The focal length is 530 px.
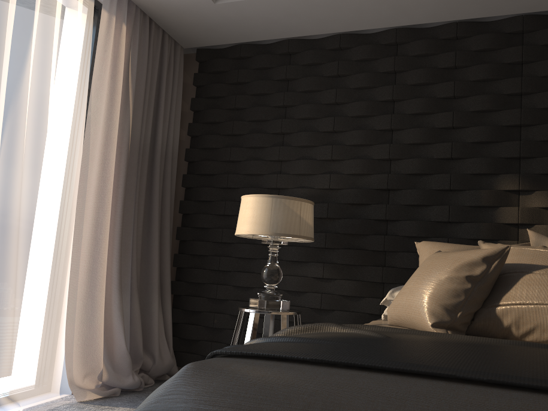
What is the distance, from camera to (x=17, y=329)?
9.43ft

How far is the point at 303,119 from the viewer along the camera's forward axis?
3.71m

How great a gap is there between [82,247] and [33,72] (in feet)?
3.31

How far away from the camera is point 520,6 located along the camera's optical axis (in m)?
3.02

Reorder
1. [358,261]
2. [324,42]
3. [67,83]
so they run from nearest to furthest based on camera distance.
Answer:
1. [67,83]
2. [358,261]
3. [324,42]

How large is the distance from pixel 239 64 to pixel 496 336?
2.82m

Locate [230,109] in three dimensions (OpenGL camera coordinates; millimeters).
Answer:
(-322, 720, -4005)

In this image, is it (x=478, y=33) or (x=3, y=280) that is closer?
(x=3, y=280)

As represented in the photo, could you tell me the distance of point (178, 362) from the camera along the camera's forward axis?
152 inches

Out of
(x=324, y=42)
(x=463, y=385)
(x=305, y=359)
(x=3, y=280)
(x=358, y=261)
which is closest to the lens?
(x=463, y=385)

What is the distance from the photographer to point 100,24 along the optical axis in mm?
3319

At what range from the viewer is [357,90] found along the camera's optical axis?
3553 millimetres

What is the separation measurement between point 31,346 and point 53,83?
1397 mm

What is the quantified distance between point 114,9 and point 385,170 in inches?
77.7

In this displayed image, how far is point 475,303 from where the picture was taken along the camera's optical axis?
6.62 ft

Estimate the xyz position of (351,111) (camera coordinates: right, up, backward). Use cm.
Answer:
(52, 64, -354)

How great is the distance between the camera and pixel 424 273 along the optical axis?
2.17 metres

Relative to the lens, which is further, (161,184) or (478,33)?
(161,184)

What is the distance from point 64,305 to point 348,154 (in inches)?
76.8

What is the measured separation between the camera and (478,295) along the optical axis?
2.01m

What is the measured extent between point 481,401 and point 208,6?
309cm

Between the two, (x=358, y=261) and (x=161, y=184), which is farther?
(x=161, y=184)

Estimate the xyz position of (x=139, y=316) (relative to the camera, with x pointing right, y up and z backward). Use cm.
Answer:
(-87, -72, -356)
